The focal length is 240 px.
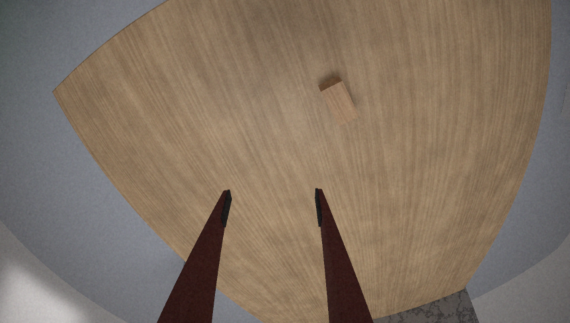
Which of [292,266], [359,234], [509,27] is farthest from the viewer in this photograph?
[292,266]

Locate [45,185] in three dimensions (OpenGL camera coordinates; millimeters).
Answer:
(-1846, -184, -1215)

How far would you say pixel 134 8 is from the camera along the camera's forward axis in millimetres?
673

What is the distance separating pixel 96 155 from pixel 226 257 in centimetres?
28.3

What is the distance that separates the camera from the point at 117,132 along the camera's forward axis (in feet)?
0.85

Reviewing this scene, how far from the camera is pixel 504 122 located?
251 mm

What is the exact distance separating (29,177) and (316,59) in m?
2.30

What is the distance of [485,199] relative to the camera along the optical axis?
34.5 cm

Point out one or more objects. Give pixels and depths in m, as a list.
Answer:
- block (339, 100): 0.224 m

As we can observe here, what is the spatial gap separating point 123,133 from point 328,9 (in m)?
0.28

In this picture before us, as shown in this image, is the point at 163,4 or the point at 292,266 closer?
the point at 163,4

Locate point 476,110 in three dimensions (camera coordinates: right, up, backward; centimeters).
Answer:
(25.0, 6.7, -24.3)

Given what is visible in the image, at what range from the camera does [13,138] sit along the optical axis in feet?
3.15

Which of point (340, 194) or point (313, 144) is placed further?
point (340, 194)

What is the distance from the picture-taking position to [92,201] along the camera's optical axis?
50.66 inches

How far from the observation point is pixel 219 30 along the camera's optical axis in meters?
0.20

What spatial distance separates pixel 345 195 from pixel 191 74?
9.58 inches

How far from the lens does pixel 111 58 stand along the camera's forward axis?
0.20 meters
